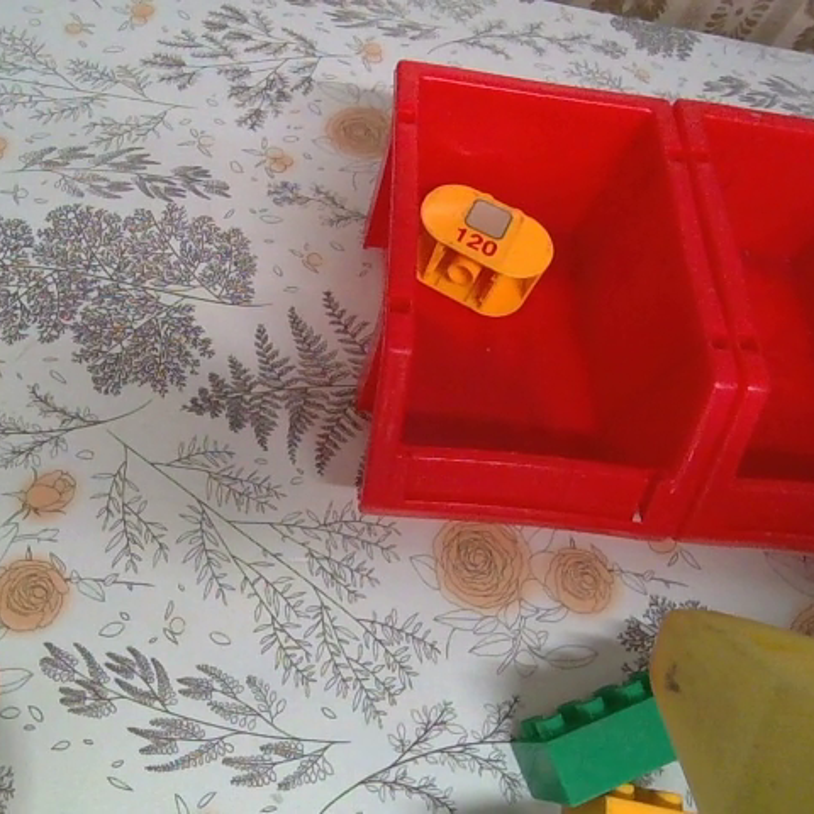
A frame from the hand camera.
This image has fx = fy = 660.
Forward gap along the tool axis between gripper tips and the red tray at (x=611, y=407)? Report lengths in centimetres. Approximately 18.6 cm.
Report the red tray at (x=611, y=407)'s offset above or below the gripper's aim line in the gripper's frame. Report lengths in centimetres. 5.2 cm down.
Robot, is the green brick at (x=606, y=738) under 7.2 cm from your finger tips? No.
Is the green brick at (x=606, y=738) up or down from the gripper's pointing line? Down.
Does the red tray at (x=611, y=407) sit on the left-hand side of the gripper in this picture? No.
